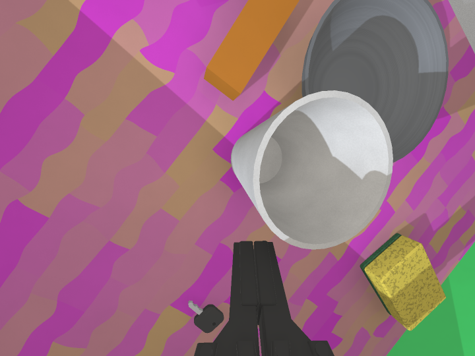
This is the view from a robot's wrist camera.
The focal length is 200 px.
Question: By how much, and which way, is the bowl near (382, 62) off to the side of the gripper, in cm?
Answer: Right: 14.5cm

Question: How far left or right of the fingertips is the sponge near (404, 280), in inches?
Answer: Right: 7.5in

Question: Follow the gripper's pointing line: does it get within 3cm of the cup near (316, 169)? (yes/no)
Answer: No

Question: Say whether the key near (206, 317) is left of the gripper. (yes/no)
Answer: Yes

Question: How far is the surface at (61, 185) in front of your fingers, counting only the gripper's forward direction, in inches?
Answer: Roughly 2.4in

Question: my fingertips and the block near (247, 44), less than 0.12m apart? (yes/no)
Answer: No

